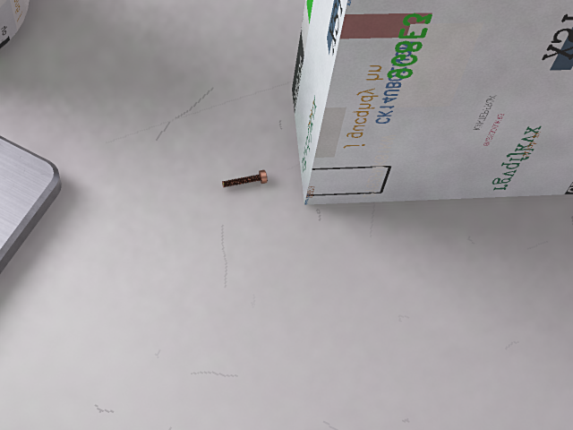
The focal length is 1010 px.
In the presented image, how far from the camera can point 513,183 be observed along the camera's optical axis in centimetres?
42.3

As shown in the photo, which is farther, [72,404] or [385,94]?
[72,404]

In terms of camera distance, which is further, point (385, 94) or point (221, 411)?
point (221, 411)

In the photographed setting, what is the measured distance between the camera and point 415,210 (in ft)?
1.403

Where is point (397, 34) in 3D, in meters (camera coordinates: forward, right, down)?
(0.324, 0.036, -0.058)

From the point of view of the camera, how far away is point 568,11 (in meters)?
0.321

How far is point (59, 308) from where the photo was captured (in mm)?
394

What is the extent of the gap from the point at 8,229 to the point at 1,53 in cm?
9.5

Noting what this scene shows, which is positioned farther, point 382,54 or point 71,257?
point 71,257

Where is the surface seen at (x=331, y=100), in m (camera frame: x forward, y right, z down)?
(0.355, 0.016, -0.040)

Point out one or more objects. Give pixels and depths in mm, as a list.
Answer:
- bolt (247, 179): 424 mm

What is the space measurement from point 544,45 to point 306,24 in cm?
9.9

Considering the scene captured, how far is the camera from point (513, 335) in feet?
1.329

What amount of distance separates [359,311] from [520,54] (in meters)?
0.123

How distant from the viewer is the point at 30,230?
0.405m

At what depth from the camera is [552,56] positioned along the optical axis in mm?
343

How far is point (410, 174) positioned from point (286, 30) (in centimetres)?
10.2

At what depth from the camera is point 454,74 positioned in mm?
348
